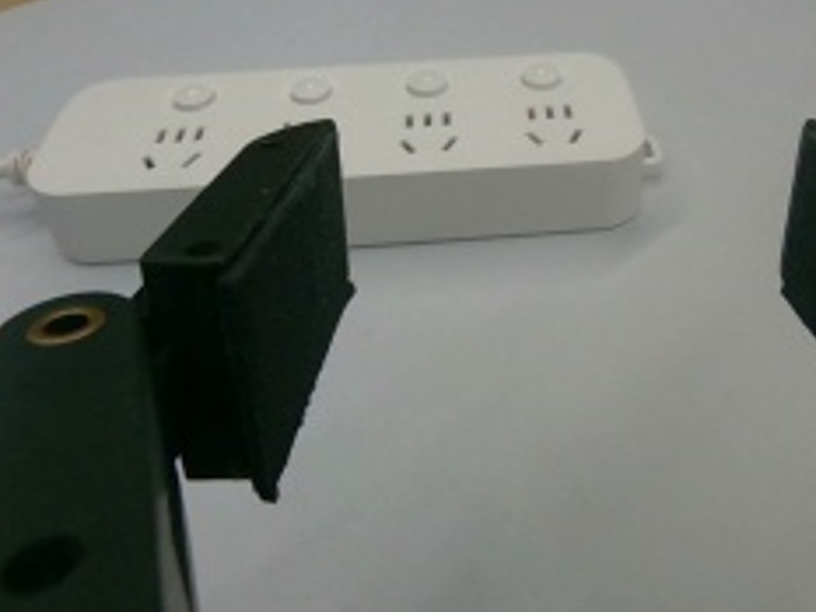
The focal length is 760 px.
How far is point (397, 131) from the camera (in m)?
0.265
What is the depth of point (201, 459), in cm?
7.9
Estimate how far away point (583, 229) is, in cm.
26.9
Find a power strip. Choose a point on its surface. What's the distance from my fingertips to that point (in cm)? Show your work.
Where the fingertips would meet: pixel (548, 177), depth ≈ 10.8 cm
Power strip: pixel (495, 148), depth ≈ 25.9 cm
Forward = object depth - fingertip depth = 25.9 - 10.8 = 15.1 cm
Right of the fingertips ≈ -1.1 cm
Down from the fingertips ≈ -1.6 cm
Distance = √(forward² + right² + down²) = √(15.1² + (-1.1)² + (-1.6)²) = 15.2 cm
